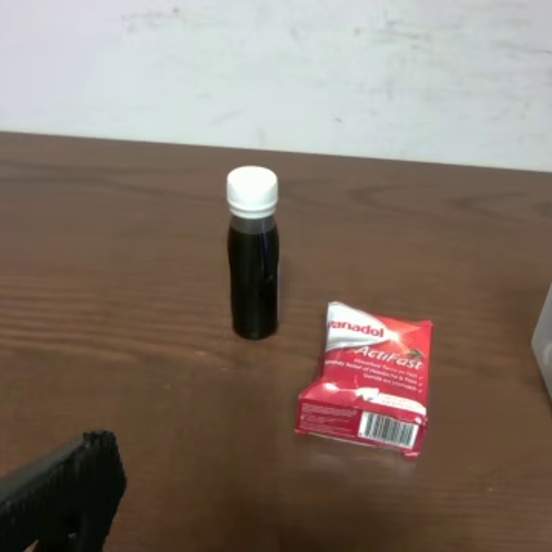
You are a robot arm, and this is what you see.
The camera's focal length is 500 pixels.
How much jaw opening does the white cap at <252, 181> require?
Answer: approx. 2.8 cm
